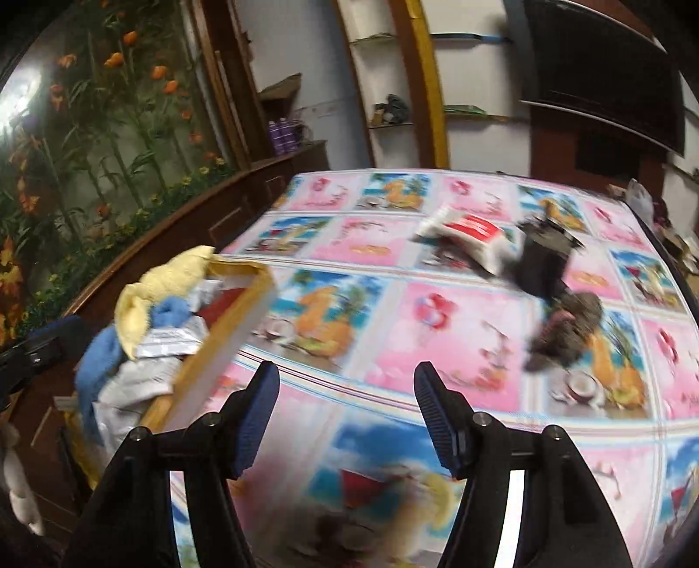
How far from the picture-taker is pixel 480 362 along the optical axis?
0.188 meters

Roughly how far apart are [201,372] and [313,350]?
10.4 cm

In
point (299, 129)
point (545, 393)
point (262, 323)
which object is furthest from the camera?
point (299, 129)

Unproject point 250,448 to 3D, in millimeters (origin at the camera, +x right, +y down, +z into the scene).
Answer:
(-32, 50, 75)

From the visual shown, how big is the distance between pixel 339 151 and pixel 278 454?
1.737 meters

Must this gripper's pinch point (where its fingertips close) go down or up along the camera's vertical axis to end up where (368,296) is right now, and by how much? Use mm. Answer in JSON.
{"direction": "up", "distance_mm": 37}

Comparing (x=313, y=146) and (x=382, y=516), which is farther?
(x=313, y=146)

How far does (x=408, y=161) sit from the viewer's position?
137.4 centimetres

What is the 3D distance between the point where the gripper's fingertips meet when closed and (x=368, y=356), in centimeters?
9.1

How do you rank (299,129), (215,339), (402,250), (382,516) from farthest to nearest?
(299,129) > (402,250) > (215,339) > (382,516)

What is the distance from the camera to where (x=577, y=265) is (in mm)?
237

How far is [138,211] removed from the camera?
2.635 ft

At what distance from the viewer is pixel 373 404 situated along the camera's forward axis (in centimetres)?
18.5

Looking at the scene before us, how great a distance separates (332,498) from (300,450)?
0.142 ft

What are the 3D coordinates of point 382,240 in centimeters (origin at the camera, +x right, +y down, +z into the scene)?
(4.8, -7.6, 35.6)

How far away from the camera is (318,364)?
22.3 centimetres

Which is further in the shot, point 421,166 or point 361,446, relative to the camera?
point 421,166

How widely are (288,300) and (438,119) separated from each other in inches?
53.17

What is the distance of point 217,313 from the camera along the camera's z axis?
26.2cm

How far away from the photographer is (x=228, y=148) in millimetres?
1131

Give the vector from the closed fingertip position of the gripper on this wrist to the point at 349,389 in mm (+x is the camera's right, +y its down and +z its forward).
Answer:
(1, 35, 69)

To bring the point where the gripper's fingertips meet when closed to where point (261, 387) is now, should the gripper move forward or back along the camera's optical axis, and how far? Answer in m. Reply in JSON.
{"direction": "back", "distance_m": 0.035}

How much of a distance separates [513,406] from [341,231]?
1.072 feet

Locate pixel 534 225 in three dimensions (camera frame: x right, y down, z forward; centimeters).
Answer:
(19.1, -7.2, 21.9)

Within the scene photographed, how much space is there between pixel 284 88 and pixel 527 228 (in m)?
1.626

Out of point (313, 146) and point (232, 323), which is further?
point (313, 146)

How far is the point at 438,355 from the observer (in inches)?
8.01
